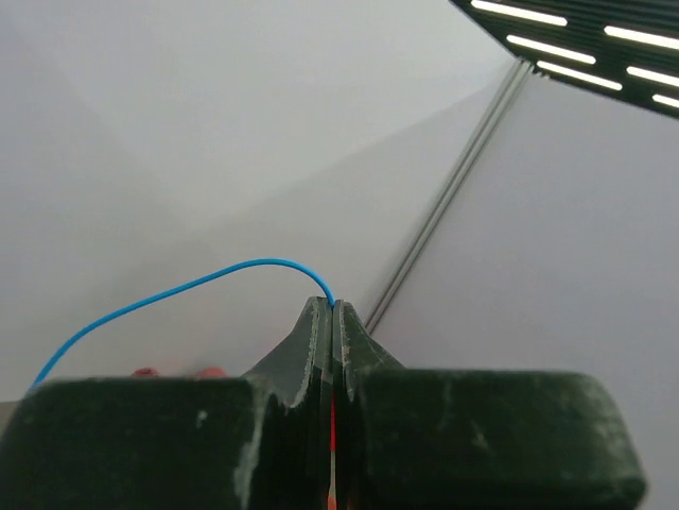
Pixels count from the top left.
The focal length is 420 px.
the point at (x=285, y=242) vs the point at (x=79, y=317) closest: the point at (x=79, y=317)
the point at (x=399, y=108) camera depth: 824 mm
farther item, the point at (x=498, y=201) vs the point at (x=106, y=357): the point at (x=498, y=201)
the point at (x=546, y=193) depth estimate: 853 mm
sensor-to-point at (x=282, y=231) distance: 843 mm
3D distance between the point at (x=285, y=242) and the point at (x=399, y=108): 352 mm
